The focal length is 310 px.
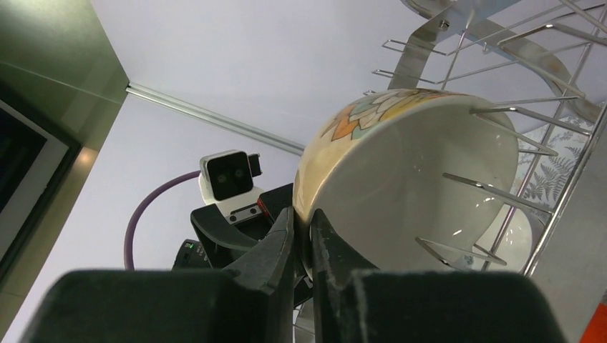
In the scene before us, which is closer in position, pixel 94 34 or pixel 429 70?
pixel 429 70

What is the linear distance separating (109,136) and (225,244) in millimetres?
891

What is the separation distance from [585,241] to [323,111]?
67.4 centimetres

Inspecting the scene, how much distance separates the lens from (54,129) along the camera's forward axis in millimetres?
2166

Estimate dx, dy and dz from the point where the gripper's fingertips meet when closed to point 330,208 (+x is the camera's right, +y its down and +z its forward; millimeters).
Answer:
(14, 0, 22)

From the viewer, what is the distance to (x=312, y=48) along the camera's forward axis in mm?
573

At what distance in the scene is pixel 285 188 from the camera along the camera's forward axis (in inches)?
11.98

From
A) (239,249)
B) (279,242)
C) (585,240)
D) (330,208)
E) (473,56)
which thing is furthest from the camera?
(473,56)

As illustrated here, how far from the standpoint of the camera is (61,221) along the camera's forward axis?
2199 millimetres

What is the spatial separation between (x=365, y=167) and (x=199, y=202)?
0.830 m

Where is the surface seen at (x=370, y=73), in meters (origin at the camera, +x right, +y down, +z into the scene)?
(0.122, -0.194, 0.592)

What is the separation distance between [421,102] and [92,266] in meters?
0.977

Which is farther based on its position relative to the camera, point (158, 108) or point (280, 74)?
point (158, 108)

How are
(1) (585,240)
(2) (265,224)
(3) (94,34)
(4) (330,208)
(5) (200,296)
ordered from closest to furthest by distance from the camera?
(5) (200,296), (1) (585,240), (4) (330,208), (2) (265,224), (3) (94,34)

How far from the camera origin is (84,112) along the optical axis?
175.7cm

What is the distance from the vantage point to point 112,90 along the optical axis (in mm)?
1414

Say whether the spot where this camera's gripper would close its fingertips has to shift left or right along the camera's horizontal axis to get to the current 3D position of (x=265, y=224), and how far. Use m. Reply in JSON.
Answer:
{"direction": "left", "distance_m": 0.037}

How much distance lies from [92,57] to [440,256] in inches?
57.49

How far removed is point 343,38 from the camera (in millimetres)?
529

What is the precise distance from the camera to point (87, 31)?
1051 mm

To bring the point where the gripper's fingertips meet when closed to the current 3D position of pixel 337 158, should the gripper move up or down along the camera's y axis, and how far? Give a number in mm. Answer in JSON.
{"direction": "up", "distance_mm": 25}

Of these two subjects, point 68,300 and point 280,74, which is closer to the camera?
point 68,300

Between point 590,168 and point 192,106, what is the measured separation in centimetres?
96.9

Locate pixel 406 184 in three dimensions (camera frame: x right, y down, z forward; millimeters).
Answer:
(60, 6, 188)

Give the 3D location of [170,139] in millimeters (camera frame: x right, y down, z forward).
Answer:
(-417, -108, 943)

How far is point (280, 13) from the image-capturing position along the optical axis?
52.1 centimetres

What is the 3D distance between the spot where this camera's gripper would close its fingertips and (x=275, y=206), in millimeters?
140
